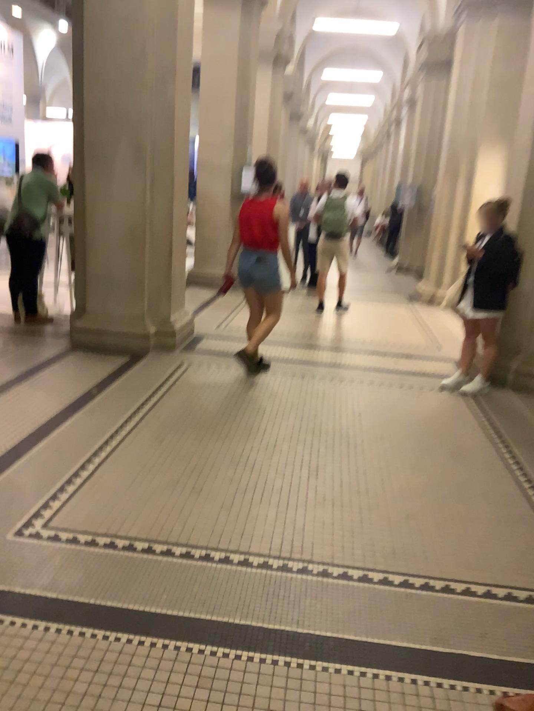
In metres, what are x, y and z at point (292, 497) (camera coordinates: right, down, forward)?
(0.13, 0.74, 2.96)

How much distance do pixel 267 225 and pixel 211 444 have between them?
1.85 metres

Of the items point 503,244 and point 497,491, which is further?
point 503,244

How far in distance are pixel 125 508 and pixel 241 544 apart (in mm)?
589

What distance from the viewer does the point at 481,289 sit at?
4582 mm

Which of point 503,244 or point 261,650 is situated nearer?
point 261,650

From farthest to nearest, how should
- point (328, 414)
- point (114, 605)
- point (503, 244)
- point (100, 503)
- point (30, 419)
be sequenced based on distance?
point (503, 244), point (328, 414), point (30, 419), point (100, 503), point (114, 605)

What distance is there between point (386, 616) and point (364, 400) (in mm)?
2411

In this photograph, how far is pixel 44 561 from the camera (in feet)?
7.56

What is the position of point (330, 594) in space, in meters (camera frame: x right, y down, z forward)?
(0.25, 0.94, 2.26)

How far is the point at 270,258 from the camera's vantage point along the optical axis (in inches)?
181

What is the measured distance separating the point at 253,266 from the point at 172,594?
2.87 m

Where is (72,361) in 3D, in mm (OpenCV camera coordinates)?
(-1566, 108, 4812)

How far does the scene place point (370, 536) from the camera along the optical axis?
266 centimetres

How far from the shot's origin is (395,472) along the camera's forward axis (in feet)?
10.8

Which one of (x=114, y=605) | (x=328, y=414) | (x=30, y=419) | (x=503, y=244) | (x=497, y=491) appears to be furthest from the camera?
(x=503, y=244)

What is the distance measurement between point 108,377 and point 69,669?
9.39ft

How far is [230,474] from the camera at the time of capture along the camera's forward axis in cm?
315

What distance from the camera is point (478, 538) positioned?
2.71 meters

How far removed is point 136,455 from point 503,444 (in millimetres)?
2259

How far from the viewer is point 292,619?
2135mm

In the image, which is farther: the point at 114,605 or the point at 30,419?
the point at 30,419

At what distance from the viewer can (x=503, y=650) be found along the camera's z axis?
205cm
